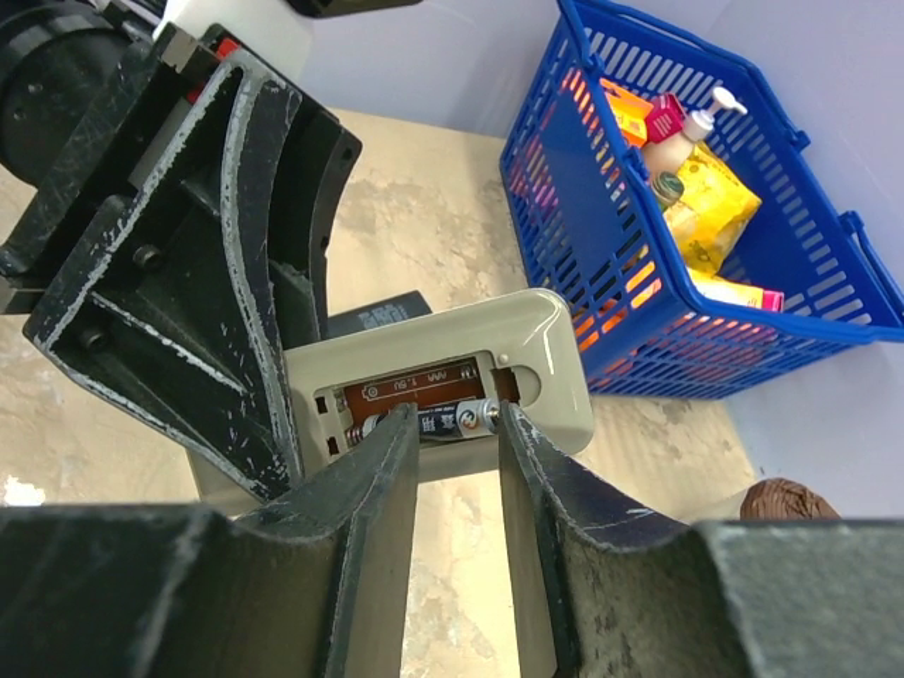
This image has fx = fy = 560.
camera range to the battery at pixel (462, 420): 6 inches.
